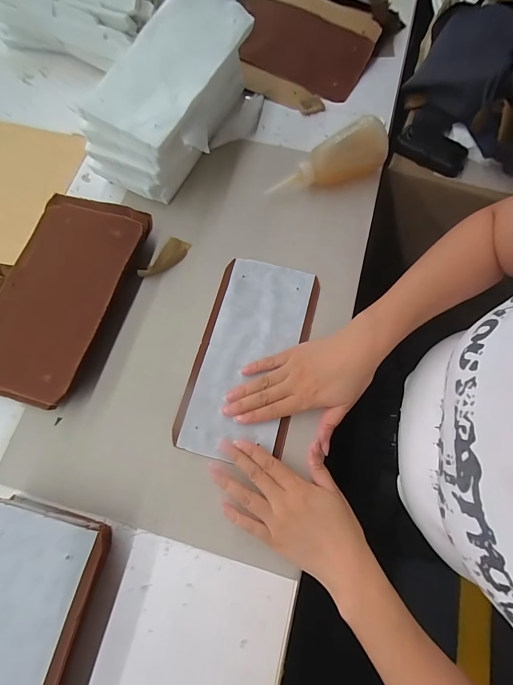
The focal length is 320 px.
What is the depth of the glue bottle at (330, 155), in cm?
43.4
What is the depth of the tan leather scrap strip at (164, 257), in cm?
42.9
